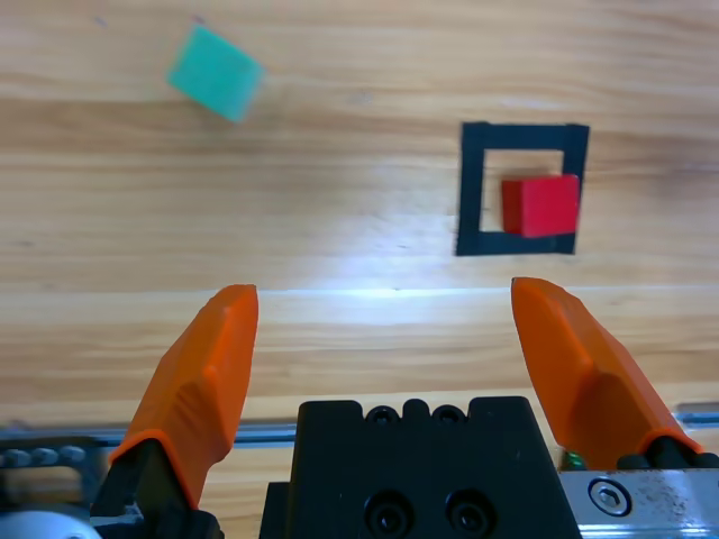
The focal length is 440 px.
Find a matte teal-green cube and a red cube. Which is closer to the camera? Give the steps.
Matte teal-green cube: pixel (214, 72), depth ≈ 27.4 cm
Red cube: pixel (540, 207), depth ≈ 30.9 cm
Comparison: 27.4 < 30.9
Closer to the camera: matte teal-green cube
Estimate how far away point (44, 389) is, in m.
0.35
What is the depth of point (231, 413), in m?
0.11
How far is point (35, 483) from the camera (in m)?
0.36
